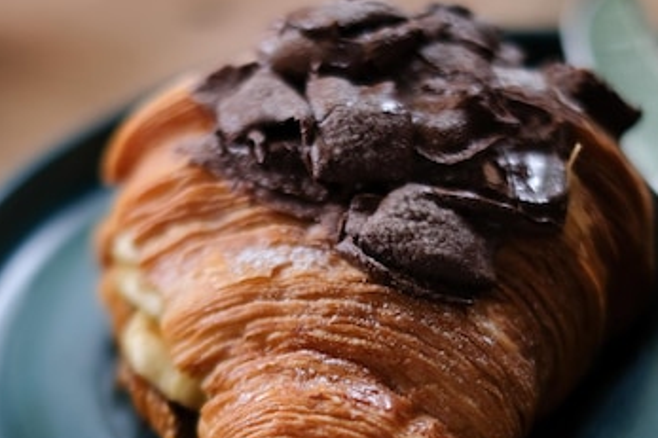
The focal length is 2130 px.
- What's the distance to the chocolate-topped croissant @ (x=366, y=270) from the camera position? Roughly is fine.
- 0.35 m
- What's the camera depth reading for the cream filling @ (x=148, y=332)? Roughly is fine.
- 0.38 m
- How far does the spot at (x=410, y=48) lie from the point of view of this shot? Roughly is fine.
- 0.38 m
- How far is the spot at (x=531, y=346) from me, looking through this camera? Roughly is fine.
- 0.36 m
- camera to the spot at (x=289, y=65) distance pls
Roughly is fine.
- 0.38 m
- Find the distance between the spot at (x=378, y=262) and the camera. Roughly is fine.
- 0.35 m
